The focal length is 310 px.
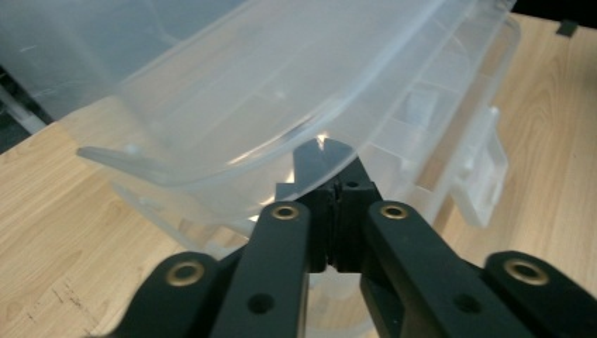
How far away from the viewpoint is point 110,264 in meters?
0.257

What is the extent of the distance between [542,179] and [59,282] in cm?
43.8

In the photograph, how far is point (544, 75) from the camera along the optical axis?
0.385m

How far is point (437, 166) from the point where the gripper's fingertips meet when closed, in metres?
0.227

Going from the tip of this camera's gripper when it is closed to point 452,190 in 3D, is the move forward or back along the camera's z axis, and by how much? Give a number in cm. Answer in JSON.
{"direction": "forward", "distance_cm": 8.6}

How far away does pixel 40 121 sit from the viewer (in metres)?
1.314

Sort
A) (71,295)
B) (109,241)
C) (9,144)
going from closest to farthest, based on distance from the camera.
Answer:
(71,295) < (109,241) < (9,144)

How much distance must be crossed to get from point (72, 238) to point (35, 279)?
0.039m

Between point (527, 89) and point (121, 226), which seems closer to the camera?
point (121, 226)

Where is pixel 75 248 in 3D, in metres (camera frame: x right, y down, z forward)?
(-0.197, 0.070, 0.267)

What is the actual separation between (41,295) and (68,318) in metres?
0.035

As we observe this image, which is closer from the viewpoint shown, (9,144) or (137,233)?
(137,233)

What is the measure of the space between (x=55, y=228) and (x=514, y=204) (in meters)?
0.419

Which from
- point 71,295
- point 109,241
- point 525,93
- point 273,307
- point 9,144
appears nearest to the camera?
point 273,307

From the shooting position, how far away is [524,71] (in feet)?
1.287

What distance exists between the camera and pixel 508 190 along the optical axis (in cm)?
28.2

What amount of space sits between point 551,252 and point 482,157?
0.338 feet

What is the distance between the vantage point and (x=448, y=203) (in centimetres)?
27.7

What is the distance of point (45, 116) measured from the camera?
1.387 meters

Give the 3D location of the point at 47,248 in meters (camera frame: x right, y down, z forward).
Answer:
(-0.223, 0.070, 0.268)

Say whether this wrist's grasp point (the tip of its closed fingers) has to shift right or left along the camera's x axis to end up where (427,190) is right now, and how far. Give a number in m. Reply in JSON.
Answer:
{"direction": "right", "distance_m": 0.110}

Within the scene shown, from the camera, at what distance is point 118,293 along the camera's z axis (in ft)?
0.792

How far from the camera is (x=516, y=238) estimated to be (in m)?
0.253

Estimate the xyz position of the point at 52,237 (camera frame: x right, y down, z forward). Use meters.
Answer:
(-0.223, 0.062, 0.274)

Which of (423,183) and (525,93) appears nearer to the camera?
(423,183)

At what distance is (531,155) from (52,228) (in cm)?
46.8

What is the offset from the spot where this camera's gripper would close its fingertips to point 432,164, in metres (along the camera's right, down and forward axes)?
(0.124, -0.007, 0.192)
